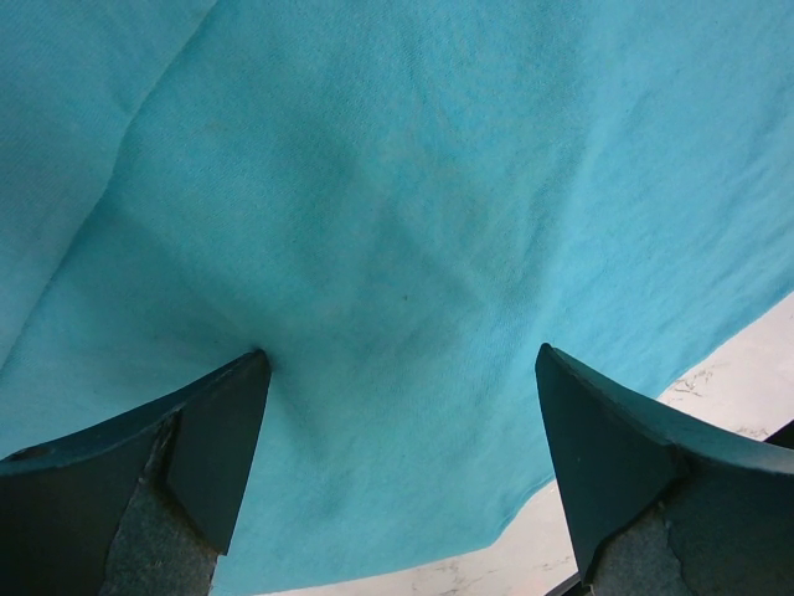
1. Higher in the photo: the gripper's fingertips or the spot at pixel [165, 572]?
the gripper's fingertips
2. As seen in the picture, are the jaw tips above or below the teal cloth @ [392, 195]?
below
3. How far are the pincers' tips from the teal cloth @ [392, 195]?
5.0 cm
